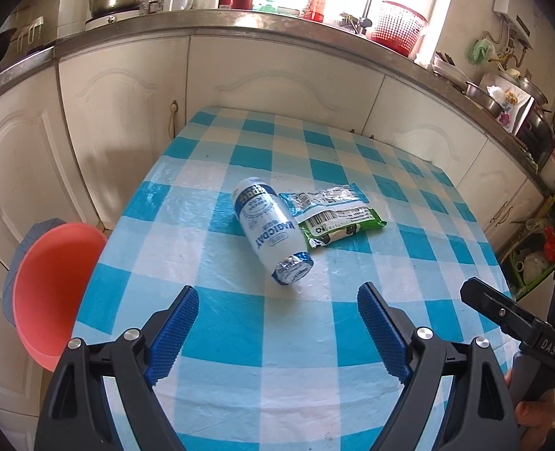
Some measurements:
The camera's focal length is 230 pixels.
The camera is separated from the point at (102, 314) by 12.5cm.
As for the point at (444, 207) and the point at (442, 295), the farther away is the point at (444, 207).
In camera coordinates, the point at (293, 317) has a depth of 16.4cm.
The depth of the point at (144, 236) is 18.2cm.
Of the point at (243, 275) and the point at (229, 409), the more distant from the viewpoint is the point at (243, 275).
